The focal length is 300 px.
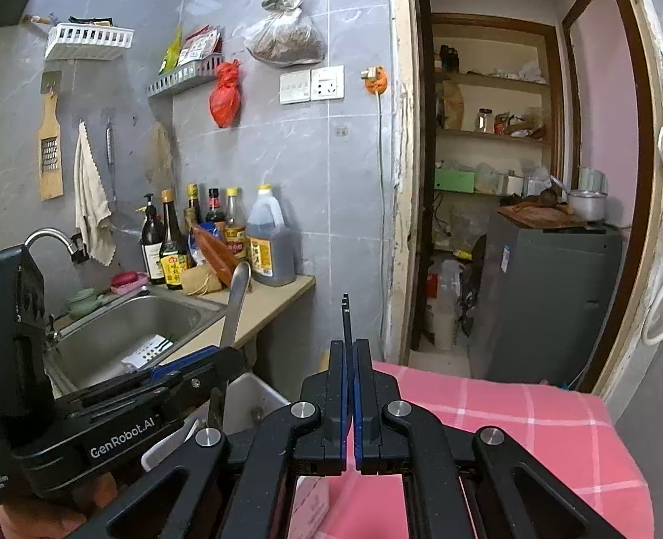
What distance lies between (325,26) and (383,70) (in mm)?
200

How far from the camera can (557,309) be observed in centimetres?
90.7

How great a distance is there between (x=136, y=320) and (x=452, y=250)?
1745 mm

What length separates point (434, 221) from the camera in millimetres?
1844

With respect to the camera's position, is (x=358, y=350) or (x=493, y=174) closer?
(x=358, y=350)

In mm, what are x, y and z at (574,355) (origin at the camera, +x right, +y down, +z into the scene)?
(1003, 358, 924)

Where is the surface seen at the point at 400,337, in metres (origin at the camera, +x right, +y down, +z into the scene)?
(0.188, 0.185, 0.800)

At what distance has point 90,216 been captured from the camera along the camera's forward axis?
0.59 metres

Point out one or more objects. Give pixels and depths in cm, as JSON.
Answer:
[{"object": "tabletop", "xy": [513, 413], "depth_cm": 32.0}, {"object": "steel sink", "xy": [128, 329], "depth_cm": 69.2}, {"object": "beige counter", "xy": [272, 304], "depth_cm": 67.6}, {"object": "pink checked cloth", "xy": [563, 457], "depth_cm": 23.5}]

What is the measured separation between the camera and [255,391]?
0.22 meters

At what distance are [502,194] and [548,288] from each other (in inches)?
34.55

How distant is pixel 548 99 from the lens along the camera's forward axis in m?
1.29

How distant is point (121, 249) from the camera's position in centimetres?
75.9

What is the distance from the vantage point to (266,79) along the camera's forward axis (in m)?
0.68

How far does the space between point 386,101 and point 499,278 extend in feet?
2.75

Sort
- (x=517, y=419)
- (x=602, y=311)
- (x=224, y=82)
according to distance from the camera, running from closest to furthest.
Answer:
(x=517, y=419) < (x=224, y=82) < (x=602, y=311)

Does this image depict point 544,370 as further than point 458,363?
No

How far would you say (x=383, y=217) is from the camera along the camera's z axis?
0.70m
